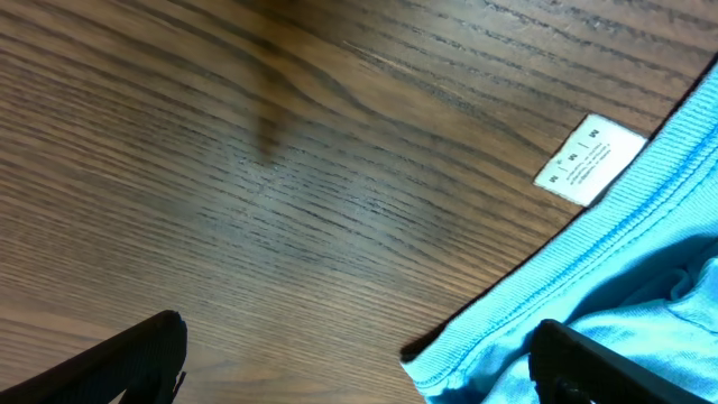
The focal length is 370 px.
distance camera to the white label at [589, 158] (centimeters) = 11
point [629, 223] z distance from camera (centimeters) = 13
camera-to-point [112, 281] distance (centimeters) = 16
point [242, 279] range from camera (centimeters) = 15
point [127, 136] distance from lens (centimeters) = 12
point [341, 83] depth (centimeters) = 10
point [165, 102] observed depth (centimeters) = 11
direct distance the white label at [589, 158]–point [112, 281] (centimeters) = 19
